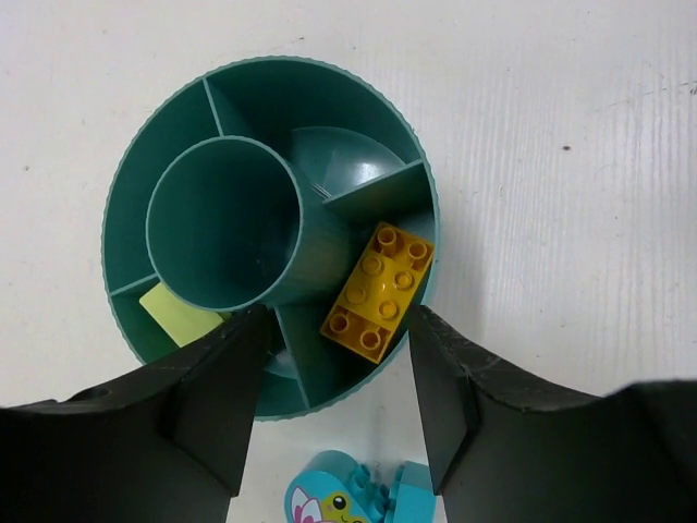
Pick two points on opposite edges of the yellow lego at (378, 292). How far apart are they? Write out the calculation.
Real span ≈ 6.2 cm
Opposite edges: (349, 349), (409, 233)
Span in the image = √((409 - 349)² + (349 - 233)²) = 131 px
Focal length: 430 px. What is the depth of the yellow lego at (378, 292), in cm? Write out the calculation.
Depth = focal length · real span / span in the image = 430 · 6.2 / 131 = 20.4 cm
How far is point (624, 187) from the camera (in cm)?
22.6
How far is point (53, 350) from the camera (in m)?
0.306
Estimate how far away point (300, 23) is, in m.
0.278
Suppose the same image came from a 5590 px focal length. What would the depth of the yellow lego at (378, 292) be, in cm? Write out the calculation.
Depth = focal length · real span / span in the image = 5590 · 6.2 / 131 = 264.6 cm
